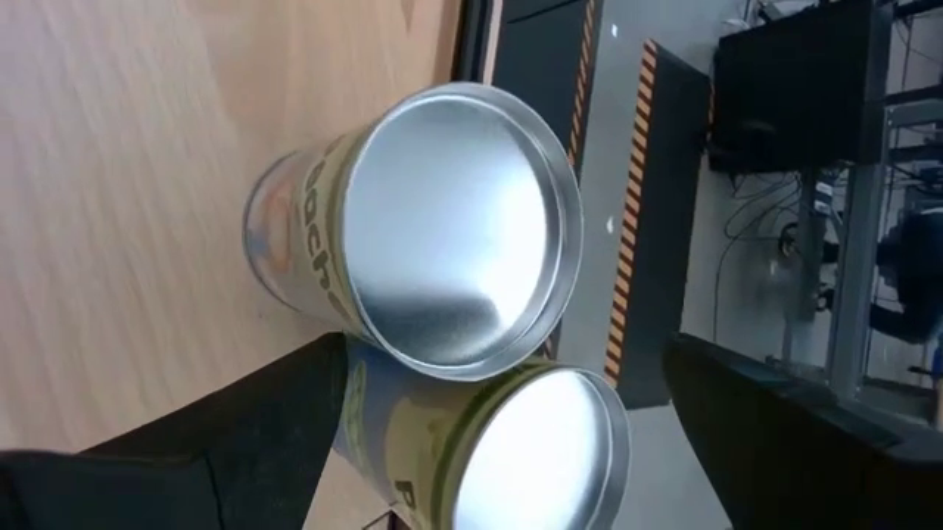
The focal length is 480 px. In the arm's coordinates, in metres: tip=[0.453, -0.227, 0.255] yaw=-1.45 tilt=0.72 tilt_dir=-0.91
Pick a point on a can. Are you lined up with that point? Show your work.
Can: at (495, 454)
Spot straight below the gripper: (473, 341)
Error right in the picture ≈ 0.006 m
Error up in the picture ≈ -0.030 m
Picture right, in the arm's axes = (cos(yaw), sin(yaw)) = (cos(-1.45), sin(-1.45)) = (0.121, -0.993)
Picture up, in the arm's axes = (-sin(yaw), cos(yaw)) = (0.993, 0.121)
Move = error right × picture right + error up × picture up = 0.006 × (0.121, -0.993) + (-0.030) × (0.993, 0.121) = (-0.029, -0.010) m
New position = tip + move = (0.453, -0.227) + (-0.029, -0.010) = (0.424, -0.237) m
Distance to move = √((-0.029)² + (-0.010)²) = 0.031 m
Lined up (within 0.02 m)? 0.031 ≥ 0.02, so no
